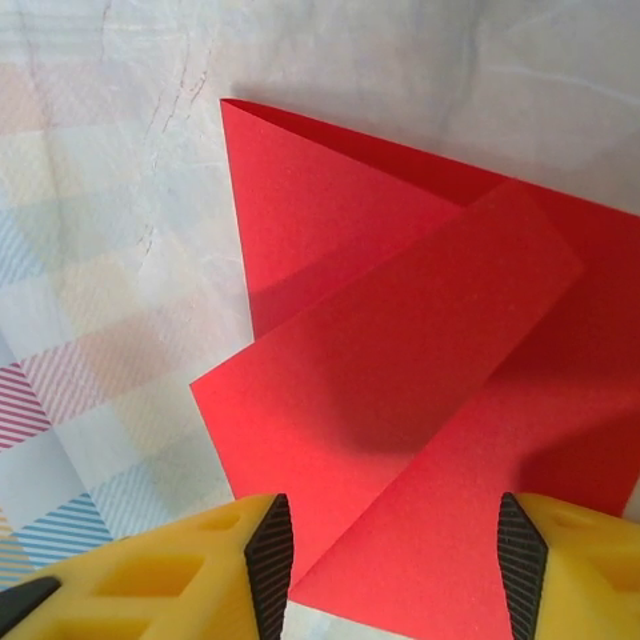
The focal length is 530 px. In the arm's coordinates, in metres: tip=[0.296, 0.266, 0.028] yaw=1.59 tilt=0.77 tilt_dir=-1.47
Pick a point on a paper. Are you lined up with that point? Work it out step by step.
Paper: pixel (566, 423)
Spot straight below the gripper: (448, 472)
Error right in the picture ≈ 0.020 m
Error up in the picture ≈ 0.024 m
Picture right, in the arm's axes = (cos(yaw), sin(yaw)) = (cos(1.59), sin(1.59)) = (-0.019, 1.000)
Picture up, in the arm's axes = (-sin(yaw), cos(yaw)) = (-1.000, -0.019)
Move = error right * picture right + error up * picture up = 0.020 * (-0.019, 1.000) + 0.024 * (-1.000, -0.019) = (-0.024, 0.020) m
New position = tip + move = (0.296, 0.266) + (-0.024, 0.020) = (0.272, 0.286) m
Length of the move = sqrt((-0.024)^2 + 0.020^2) = 0.031 m
Lined up (within 0.02 m)? 0.031 >= 0.02, so no
